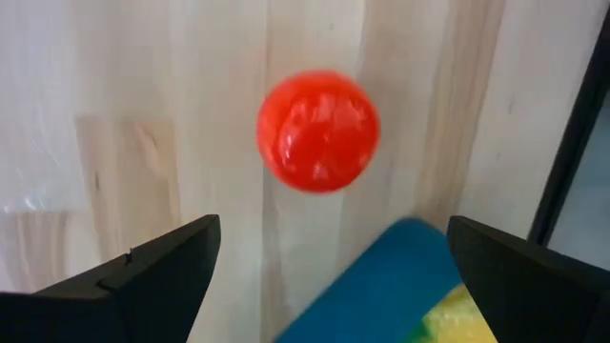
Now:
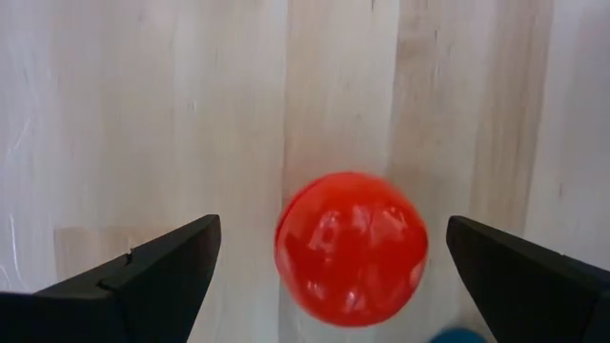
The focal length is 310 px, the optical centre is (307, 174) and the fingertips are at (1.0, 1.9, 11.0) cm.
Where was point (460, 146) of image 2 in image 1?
[424, 61]
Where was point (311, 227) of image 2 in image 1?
[284, 114]
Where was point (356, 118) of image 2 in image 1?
[330, 27]
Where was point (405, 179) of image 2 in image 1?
[372, 87]
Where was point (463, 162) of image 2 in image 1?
[426, 76]
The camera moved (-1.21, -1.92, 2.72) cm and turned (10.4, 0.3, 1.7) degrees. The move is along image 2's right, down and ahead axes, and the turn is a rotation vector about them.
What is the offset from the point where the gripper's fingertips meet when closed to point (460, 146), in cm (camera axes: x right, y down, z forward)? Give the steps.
Same point in image 1: (424, 61)
Lens distortion: small
Without the rotation = (424, 61) rotated by (-10.4, -0.3, -1.7) degrees = (414, 118)
Disparity in x = 414 - 460 = -46 px
Pixels from centre = 414 - 307 = 107 px
Depth = (focal length * move right - pixels from centre * move ahead) / disparity = (310 * (-1.21) - 107 * 2.72) / (-46) = (-375.1 - 291.04) / (-46) = -666.14 / (-46) = 14.5 cm
Right of the camera = (x - centre x) * depth / focal length = (460 - 307) * 14.5 / 310 = 7.2 cm
Down from the camera = (y - centre y) * depth / focal length = (146 - 174) * 14.5 / 310 = -1.3 cm
Offset = (right, down, depth) - fingertips = (7.2, -1.3, 14.5) - (1.0, 1.9, 11.0) = (6.2, -3.2, 3.5) cm
Is that point where the fingertips would close? no
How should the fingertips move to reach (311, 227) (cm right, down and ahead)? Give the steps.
Same point in image 1: (284, 114)
Lens distortion: small
Without the rotation = (284, 114) rotated by (-10.4, -0.3, -1.7) degrees = (282, 172)
Disparity in y = 172 - 227 = -55 px
Pixels from centre = 172 - 174 = -2 px
Depth = (focal length * move down - pixels from centre * move ahead) / disparity = (310 * (-1.92) - (-2) * 2.72) / (-55) = (-595.2 - (-5.44)) / (-55) = -589.76 / (-55) = 10.7 cm
Right of the camera = (x - centre x) * depth / focal length = (311 - 307) * 10.7 / 310 = 0.1 cm
Down from the camera = (y - centre y) * depth / focal length = (227 - 174) * 10.7 / 310 = 1.8 cm
Offset = (right, down, depth) - fingertips = (0.1, 1.8, 10.7) - (1.0, 1.9, 11.0) = (-0.9, -0.1, -0.3) cm
Is that point where the fingertips would close? yes
